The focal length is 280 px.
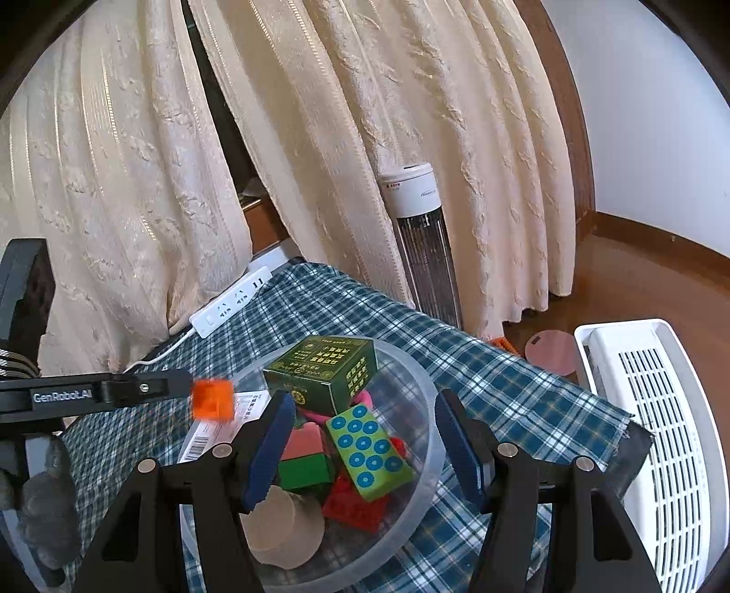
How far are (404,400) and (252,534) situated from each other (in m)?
0.152

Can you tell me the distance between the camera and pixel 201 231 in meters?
0.390

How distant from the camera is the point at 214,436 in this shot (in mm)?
185

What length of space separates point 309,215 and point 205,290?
0.921 ft

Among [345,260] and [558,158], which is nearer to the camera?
[345,260]

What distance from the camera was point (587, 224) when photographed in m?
1.586

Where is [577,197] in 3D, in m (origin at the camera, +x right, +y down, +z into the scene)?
(1.488, -0.874, 1.430)

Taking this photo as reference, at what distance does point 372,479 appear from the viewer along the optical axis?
13.0 cm

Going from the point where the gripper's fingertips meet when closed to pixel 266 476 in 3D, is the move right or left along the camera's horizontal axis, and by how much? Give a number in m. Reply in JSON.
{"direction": "left", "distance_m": 0.034}

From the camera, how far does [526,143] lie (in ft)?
2.426

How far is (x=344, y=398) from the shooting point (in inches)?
7.44

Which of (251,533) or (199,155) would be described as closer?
(251,533)

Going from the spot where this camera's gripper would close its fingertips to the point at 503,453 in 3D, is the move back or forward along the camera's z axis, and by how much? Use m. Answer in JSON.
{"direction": "back", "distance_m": 0.056}

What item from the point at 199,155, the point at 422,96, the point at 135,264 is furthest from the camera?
the point at 422,96

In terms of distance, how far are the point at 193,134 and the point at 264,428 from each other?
0.495m

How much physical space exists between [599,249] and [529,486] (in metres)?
2.184

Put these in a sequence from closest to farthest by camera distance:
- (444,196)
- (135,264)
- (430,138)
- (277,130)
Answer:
(135,264), (277,130), (430,138), (444,196)

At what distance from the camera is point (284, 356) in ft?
0.724

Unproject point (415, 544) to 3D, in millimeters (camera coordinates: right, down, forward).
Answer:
(28, 129, 122)

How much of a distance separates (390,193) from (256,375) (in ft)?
1.432

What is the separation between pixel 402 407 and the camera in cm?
21.1

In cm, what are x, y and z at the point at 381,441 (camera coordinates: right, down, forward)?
(0.8, 6.8, 14.9)

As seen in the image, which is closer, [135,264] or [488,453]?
[488,453]

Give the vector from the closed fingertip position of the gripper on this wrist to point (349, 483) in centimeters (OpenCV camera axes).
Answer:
(-1.1, 5.9, 1.7)

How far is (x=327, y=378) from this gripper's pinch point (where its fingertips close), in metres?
0.058

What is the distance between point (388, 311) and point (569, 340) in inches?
44.64

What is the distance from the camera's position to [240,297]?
49.7cm
